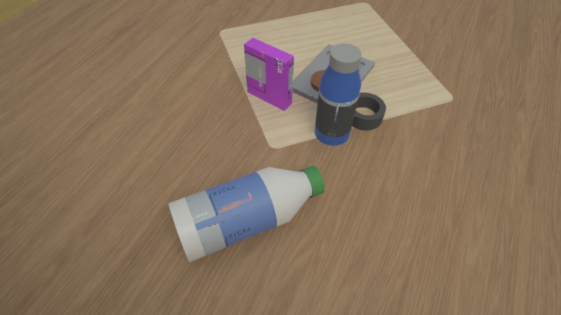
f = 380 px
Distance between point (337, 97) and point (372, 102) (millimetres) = 105
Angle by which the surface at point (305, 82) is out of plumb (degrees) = 89
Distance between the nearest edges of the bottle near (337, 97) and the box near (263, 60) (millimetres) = 45
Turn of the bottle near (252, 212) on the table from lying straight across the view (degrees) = 25
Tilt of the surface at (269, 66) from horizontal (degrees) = 90
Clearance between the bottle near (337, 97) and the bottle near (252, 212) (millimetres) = 59
